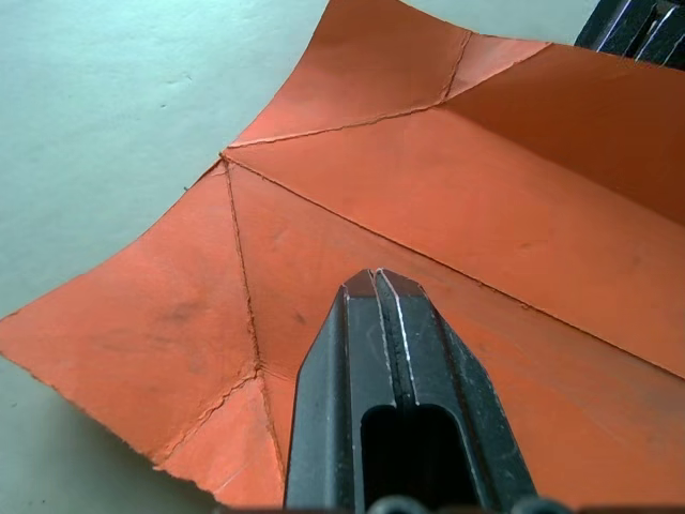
<question>How far does the camera sit from the surface at column 70, row 53?
Options: 14.1 cm | 22.8 cm</question>
<answer>14.1 cm</answer>
<question>Need to know the nearer one: the surface at column 595, row 417 or the surface at column 394, row 363.
Options: the surface at column 394, row 363 | the surface at column 595, row 417</question>
<answer>the surface at column 394, row 363</answer>
<question>If you measured from the camera, would the surface at column 291, row 32 or the surface at column 30, row 471 be closer?
Options: the surface at column 291, row 32 | the surface at column 30, row 471</question>
<answer>the surface at column 30, row 471</answer>
<question>which is deeper the surface at column 120, row 77 or the surface at column 64, row 179
Options: the surface at column 64, row 179 | the surface at column 120, row 77</question>
<answer>the surface at column 120, row 77</answer>
<question>In the actual world, the surface at column 30, row 471 is how far from the surface at column 64, row 179?
Options: 7.3 cm | 14.4 cm | 28.5 cm</question>
<answer>7.3 cm</answer>
